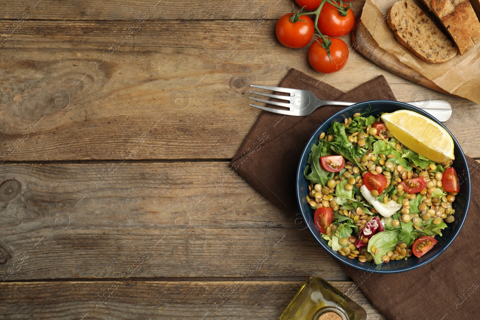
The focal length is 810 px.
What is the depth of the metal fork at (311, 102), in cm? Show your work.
Edges: (251, 98), (451, 115)
True span: about 19.9 cm
Span in pixels = sqrt((451 - 251)^2 + (115 - 98)^2) = 201 px
Distance = focal length * true span / span in pixels = 810 * 19.9 / 201 = 80.2 cm
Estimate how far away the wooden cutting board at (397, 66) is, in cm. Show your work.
Edges: (357, 19), (457, 97)
True span: about 12.7 cm
Span in pixels = sqrt((457 - 357)^2 + (97 - 19)^2) = 127 px
Distance = focal length * true span / span in pixels = 810 * 12.7 / 127 = 81.0 cm
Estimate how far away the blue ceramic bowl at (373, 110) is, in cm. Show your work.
Edges: (296, 186), (470, 186)
True span: about 16.3 cm
Span in pixels = 470 - 296 = 174 px
Distance = focal length * true span / span in pixels = 810 * 16.3 / 174 = 75.9 cm
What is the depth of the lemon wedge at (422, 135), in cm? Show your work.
Edges: (380, 116), (454, 155)
True span: about 7.7 cm
Span in pixels = sqrt((454 - 380)^2 + (155 - 116)^2) = 84 px
Distance = focal length * true span / span in pixels = 810 * 7.7 / 84 = 74.2 cm
